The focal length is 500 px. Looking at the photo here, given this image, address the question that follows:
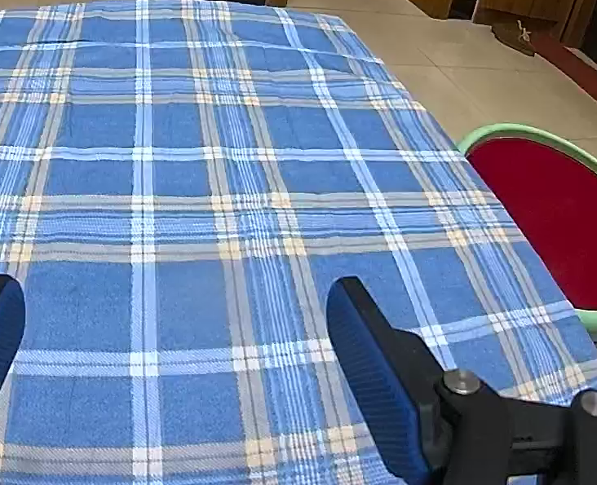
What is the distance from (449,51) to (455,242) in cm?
191.8

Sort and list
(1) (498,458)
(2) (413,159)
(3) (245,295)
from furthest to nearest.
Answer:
(2) (413,159) → (3) (245,295) → (1) (498,458)

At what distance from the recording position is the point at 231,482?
18.9 cm

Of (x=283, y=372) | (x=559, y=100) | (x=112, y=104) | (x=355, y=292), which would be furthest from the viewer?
(x=559, y=100)

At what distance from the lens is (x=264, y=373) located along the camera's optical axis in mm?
228

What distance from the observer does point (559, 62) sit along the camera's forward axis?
224.3 cm

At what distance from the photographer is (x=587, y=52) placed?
2.537 metres

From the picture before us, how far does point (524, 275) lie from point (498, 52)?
85.31 inches

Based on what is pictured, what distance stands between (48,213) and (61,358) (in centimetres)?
9.5

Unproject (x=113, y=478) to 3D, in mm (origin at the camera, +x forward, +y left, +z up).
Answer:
(177, 67, -98)

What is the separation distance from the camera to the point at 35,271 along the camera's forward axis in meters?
0.230

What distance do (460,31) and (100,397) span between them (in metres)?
2.428

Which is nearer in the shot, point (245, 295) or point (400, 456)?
point (400, 456)

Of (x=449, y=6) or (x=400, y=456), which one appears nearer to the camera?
(x=400, y=456)

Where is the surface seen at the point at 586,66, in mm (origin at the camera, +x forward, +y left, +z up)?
(2344, -1664, 853)

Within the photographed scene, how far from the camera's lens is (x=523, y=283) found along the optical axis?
1.005 ft

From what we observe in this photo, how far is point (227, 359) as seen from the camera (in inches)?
9.00

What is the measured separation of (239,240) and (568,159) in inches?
15.53

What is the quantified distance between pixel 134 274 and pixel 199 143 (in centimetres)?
12.0

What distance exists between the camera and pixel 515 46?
2197mm

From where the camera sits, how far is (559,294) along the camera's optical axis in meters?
0.307

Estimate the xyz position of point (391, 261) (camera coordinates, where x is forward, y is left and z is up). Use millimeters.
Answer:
(296, -56, -12)

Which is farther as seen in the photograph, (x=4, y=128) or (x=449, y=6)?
(x=449, y=6)
